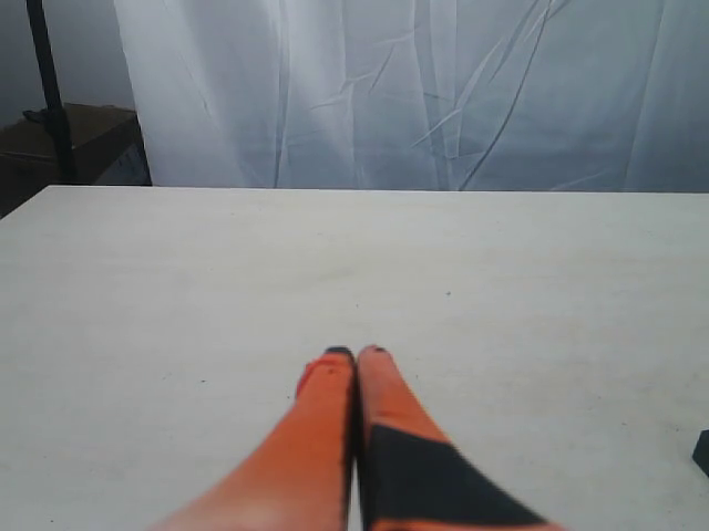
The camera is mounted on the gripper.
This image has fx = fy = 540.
Operator: Pixel column 689, row 257 — depth? Answer in a sentence.
Robot: From where the picture was taken, pixel column 689, row 257 is about 22.3 inches away.
Operator: Estimate the true distance between pixel column 479, row 311 and the dark stand seen at column 50, row 90. Answer in a sentence.
Robot: Pixel column 479, row 311 and the dark stand seen at column 50, row 90 sit about 26.2 inches from each other.
Operator: Checking: how far is pixel column 187, row 382 from pixel column 689, row 257? Answer in a sentence.
Robot: distance from pixel column 187, row 382 to pixel column 689, row 257 is roughly 19.8 inches
